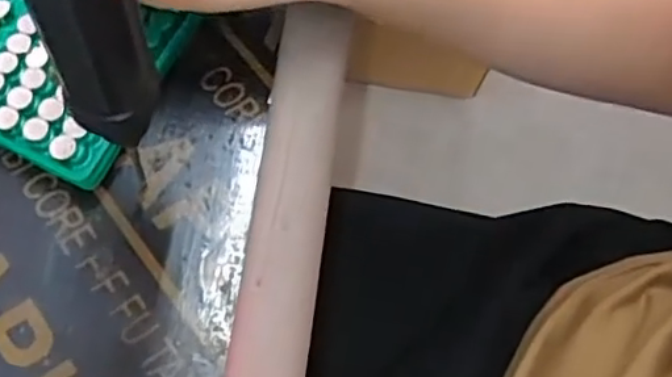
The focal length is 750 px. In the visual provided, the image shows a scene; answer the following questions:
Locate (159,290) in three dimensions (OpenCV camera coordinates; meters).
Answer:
(-0.078, 0.045, 0.319)

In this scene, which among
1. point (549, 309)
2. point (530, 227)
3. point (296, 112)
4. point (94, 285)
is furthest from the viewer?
point (530, 227)

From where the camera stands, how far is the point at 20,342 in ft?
0.993

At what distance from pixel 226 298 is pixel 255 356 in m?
0.031

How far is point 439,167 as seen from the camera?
22.66 inches

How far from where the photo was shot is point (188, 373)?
0.305 meters

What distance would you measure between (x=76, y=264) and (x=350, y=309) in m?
0.197

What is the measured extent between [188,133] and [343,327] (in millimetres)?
177

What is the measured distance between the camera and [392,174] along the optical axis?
588 mm

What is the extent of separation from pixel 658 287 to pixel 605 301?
0.027 m

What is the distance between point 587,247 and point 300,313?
0.860 ft

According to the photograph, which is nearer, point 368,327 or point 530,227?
point 368,327

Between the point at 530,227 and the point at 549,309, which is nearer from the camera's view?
the point at 549,309

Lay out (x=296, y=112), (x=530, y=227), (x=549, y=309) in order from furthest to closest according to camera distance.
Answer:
1. (x=530, y=227)
2. (x=549, y=309)
3. (x=296, y=112)

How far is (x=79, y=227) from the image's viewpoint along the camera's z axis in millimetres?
327

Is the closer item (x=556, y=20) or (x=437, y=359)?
(x=556, y=20)

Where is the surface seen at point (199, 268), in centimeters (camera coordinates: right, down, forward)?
(-6.1, 3.6, 32.6)

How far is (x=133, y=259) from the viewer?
0.324 metres

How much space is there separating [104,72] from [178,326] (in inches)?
4.77

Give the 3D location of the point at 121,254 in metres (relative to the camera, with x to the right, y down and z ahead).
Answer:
(-0.096, 0.030, 0.324)

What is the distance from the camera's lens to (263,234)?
329 mm

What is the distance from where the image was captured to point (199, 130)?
1.162 feet

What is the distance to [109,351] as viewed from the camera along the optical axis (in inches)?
12.08
